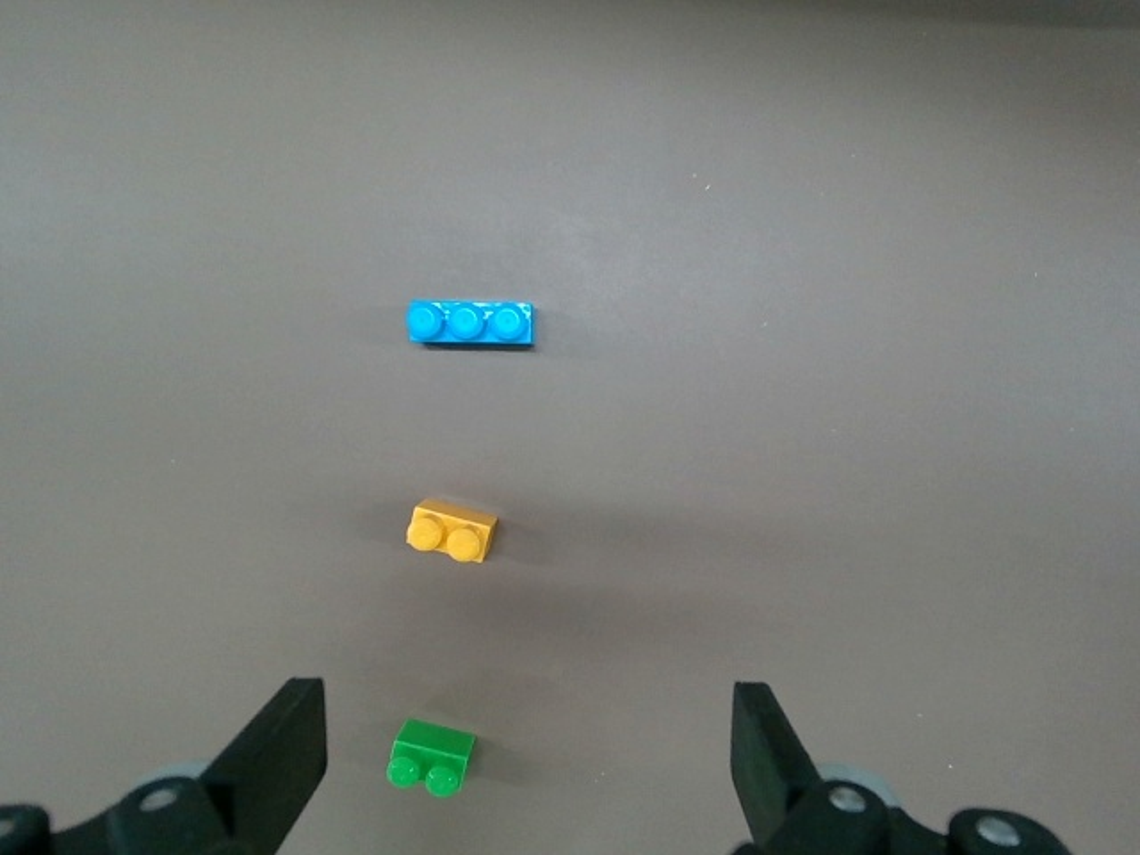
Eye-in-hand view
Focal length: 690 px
Input: is the green brick at column 431, row 757 thinner than 5 cm across
Output: no
Input: Measure how far the green brick at column 431, row 757 and the blue three-stud brick at column 471, row 323 are from each other. No need to be exact.
Output: ~35 cm
